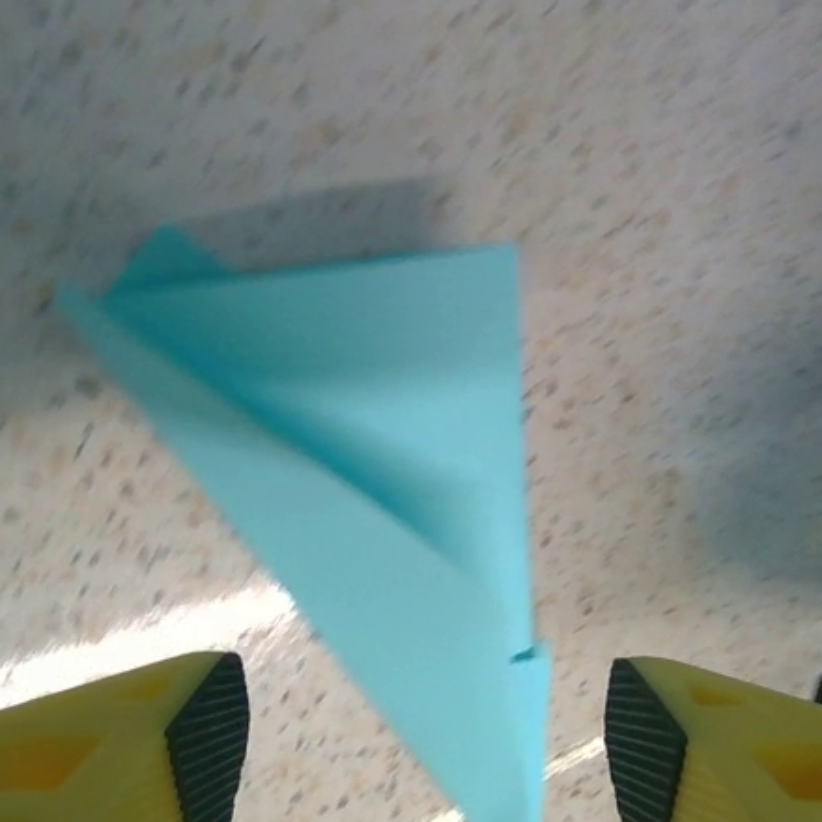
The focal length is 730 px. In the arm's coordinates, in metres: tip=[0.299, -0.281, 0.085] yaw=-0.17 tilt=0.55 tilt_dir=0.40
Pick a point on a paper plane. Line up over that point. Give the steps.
Paper plane: at (361, 479)
Going straight down, the gripper lands at: (278, 527)
Offset right in the picture: about 0.018 m
Offset up in the picture: about 0.010 m
Picture right, in the arm's axes = (cos(yaw), sin(yaw)) = (cos(-0.17), sin(-0.17)) = (0.986, -0.169)
Picture up, in the arm's axes = (-sin(yaw), cos(yaw)) = (0.169, 0.986)
Move = offset right * picture right + offset up * picture up = 0.018 * (0.986, -0.169) + 0.010 * (0.169, 0.986) = (0.019, 0.007) m
Target = tip + move = (0.299, -0.281) + (0.019, 0.007) = (0.318, -0.274) m
Distance to move = sqrt(0.019^2 + 0.007^2) = 0.02025 m
Lined up before the move (within 0.02 m)? 0.02025 >= 0.02, so no
